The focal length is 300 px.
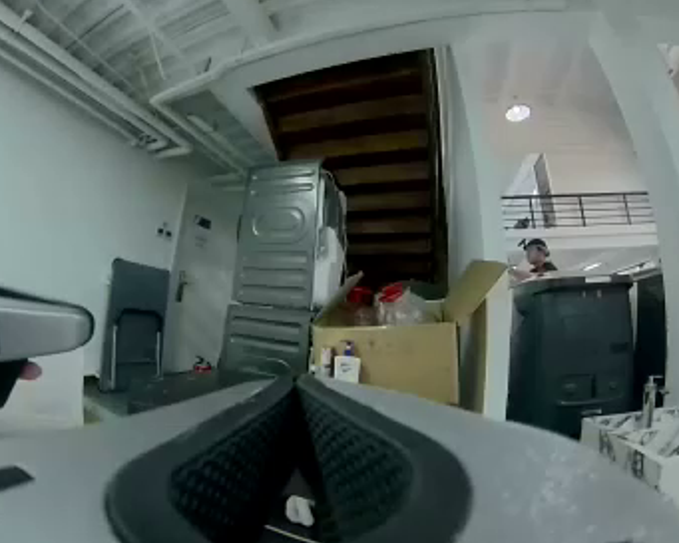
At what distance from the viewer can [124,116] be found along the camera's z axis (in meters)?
1.96

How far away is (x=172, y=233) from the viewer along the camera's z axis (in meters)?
2.87

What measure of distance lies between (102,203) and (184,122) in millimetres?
1035

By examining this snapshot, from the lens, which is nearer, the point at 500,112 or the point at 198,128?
the point at 198,128

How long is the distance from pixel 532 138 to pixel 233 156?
5.73 metres

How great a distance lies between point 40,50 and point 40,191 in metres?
1.10

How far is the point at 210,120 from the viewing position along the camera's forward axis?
7.714 ft

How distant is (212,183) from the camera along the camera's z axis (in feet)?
11.02

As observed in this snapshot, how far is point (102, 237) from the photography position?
6.868 ft

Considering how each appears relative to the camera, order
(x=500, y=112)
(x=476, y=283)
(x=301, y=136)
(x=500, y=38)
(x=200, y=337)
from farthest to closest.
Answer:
(x=500, y=112) → (x=200, y=337) → (x=301, y=136) → (x=500, y=38) → (x=476, y=283)

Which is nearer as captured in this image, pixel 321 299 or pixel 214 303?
pixel 321 299

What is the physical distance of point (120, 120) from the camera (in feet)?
6.84

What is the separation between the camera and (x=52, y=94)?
151.0cm

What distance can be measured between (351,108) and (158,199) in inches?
83.66

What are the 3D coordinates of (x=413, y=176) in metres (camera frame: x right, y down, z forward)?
(0.609, -0.759, 2.338)

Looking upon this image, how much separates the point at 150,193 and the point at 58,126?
3.585 feet

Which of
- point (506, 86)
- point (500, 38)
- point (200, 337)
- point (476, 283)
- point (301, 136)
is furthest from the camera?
point (506, 86)

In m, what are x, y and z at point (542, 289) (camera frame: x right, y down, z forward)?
(0.920, 0.100, 1.267)

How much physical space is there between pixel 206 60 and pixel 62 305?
7.840 ft

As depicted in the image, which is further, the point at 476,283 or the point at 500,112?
the point at 500,112

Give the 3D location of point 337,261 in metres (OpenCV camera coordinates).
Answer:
(-0.010, -0.056, 1.709)

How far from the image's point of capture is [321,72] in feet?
6.22

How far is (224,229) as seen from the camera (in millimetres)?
3571
